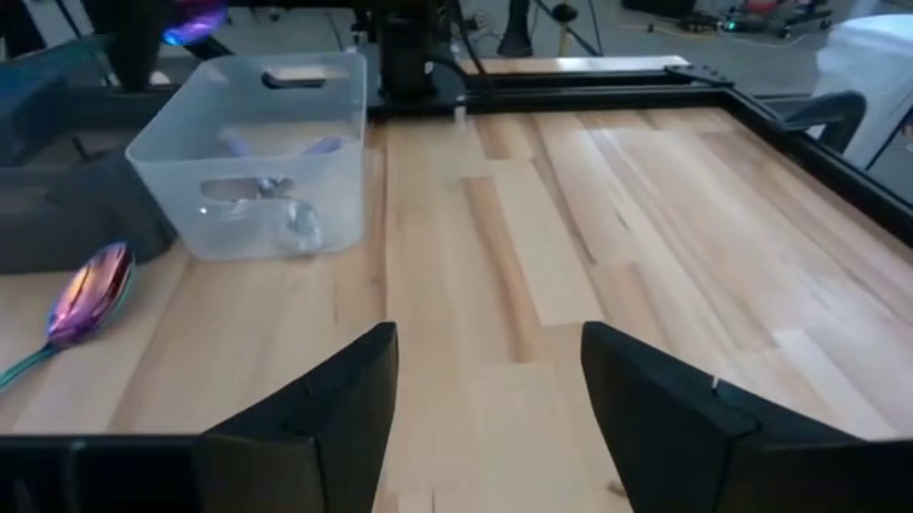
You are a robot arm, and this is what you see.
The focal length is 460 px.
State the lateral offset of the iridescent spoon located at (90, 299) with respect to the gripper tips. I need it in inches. 8.9 to the left
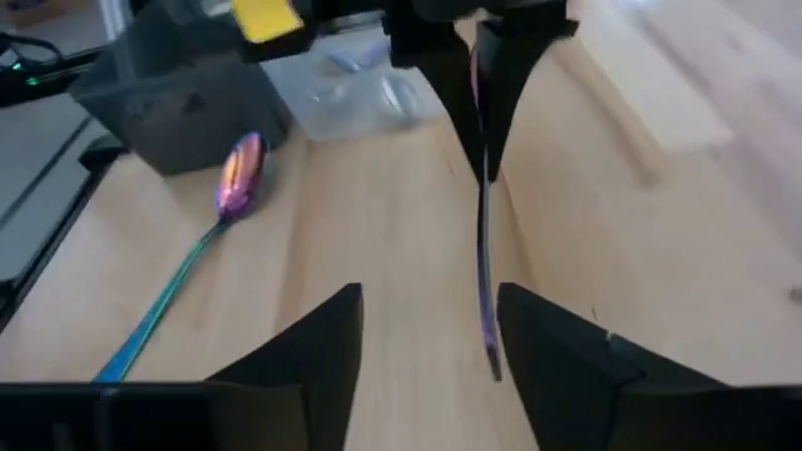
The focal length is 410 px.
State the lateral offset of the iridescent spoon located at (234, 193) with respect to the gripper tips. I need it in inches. 4.9 to the left
